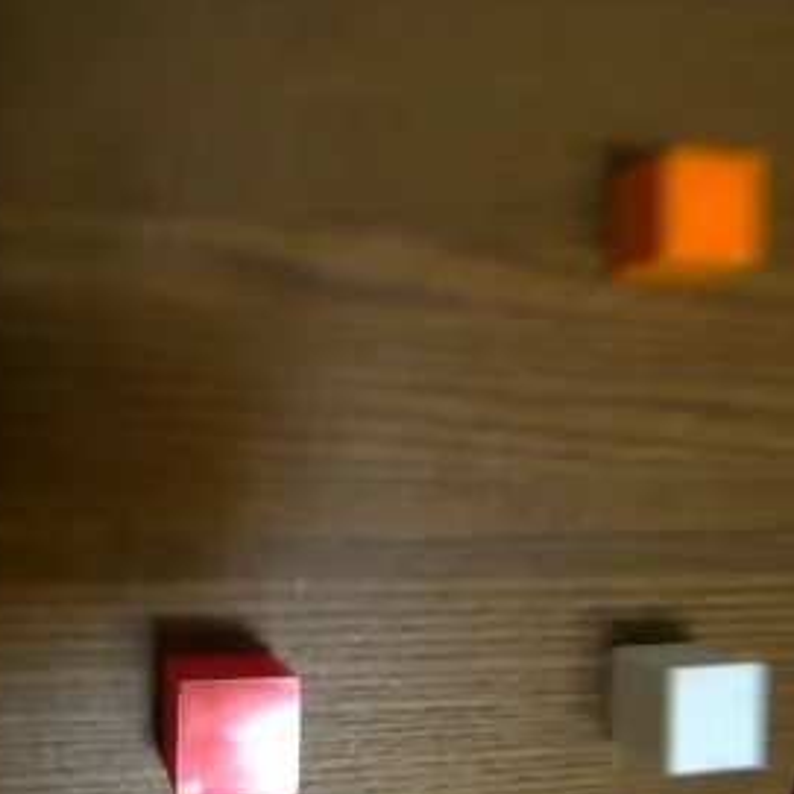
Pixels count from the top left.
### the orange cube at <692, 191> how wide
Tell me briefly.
The orange cube at <692, 191>: about 1.4 inches.

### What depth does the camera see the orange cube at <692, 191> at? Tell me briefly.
8.7 inches.

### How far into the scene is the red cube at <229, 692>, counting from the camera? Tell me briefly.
Somewhere near 7.6 inches.

